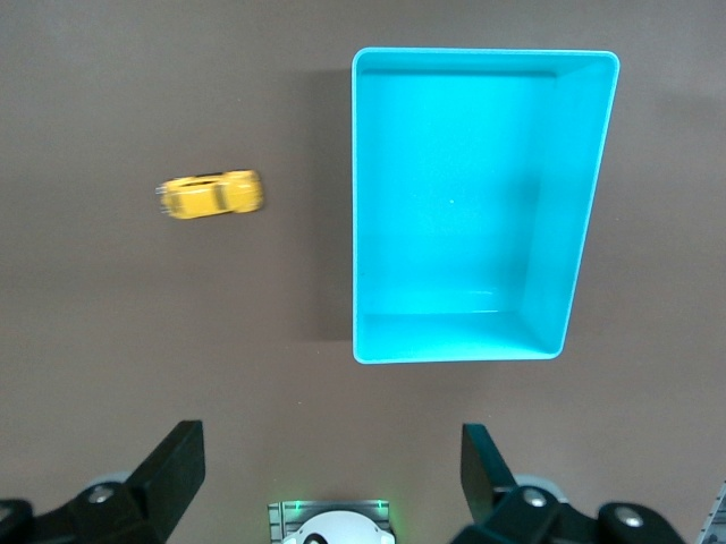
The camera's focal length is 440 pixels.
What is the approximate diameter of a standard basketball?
A standard basketball is approximately 24 centimetres in diameter.
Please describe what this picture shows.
A small yellow toy car and an empty bright blue bin rest on a plain greyish-brown surface, with parts of a robotic gripper visible along the bottom edge.
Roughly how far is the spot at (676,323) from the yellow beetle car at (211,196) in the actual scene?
64.3 cm
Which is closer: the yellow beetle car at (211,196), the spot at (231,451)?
the yellow beetle car at (211,196)
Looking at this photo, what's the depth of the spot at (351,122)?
49.5 cm
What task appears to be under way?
Possibly placing an object into a container
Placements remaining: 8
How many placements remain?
8 placements
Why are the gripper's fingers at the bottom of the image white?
The gripper's fingers are black, not white.
